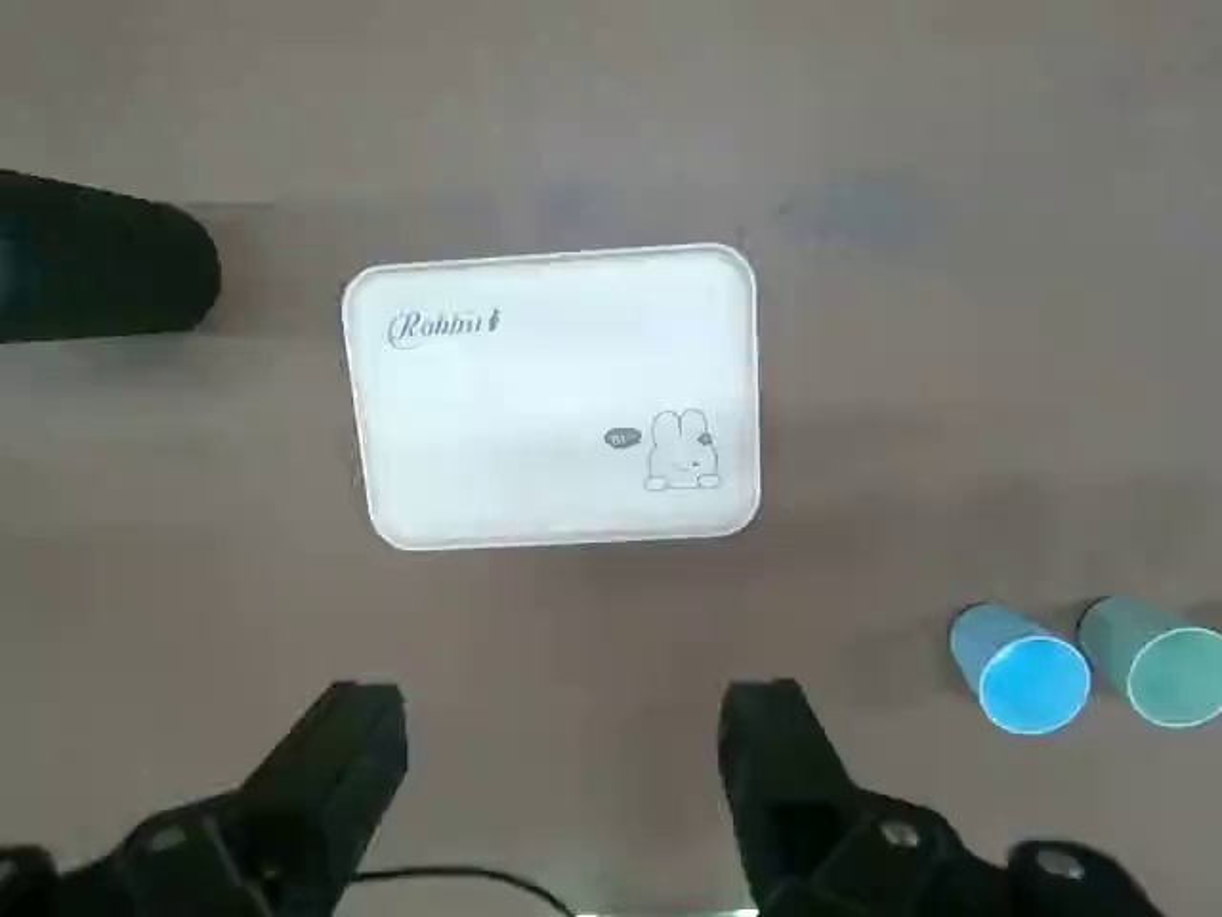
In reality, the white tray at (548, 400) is 8.6 inches wide.
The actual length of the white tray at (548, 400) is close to 12.2 inches.
